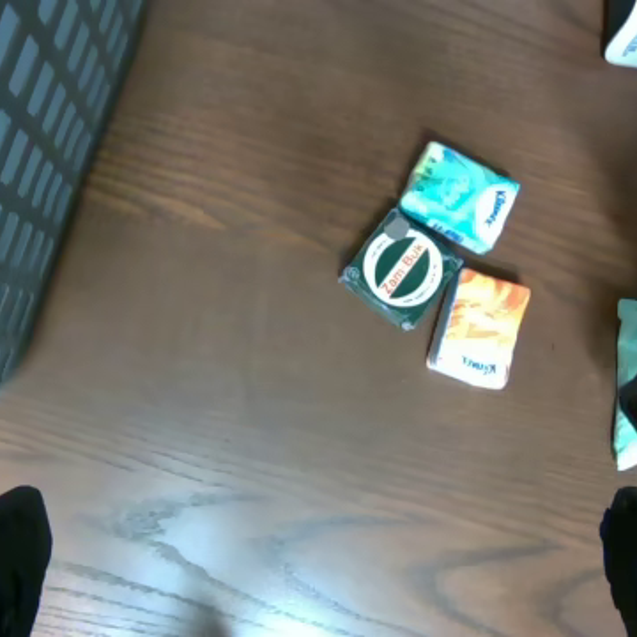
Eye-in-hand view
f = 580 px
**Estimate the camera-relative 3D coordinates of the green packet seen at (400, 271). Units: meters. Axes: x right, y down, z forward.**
(0.055, -0.033, 0.400)

